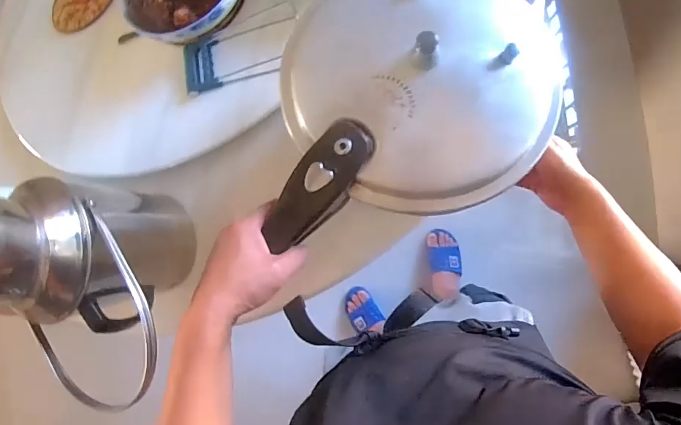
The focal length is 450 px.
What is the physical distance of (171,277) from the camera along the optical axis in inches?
24.14

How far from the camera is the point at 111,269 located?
1.391ft

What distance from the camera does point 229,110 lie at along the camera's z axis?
640mm

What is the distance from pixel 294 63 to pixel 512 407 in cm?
36.8

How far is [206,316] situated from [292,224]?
11.8 centimetres

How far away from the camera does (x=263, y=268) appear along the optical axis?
0.40 m

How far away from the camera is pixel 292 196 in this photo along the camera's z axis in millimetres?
425

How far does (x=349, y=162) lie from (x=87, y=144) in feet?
1.72

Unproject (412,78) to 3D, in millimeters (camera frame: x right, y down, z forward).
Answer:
(64, -126, 405)

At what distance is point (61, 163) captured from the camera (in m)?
0.69

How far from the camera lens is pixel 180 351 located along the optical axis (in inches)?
14.77

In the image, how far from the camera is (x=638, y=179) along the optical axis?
54.39 inches

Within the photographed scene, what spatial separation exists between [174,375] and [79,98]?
22.10 inches

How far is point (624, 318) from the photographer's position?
37.9 cm

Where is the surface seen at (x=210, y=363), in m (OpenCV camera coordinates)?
(-0.117, 0.127, 0.366)

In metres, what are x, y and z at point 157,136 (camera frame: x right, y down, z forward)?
(-0.285, -0.120, 0.650)
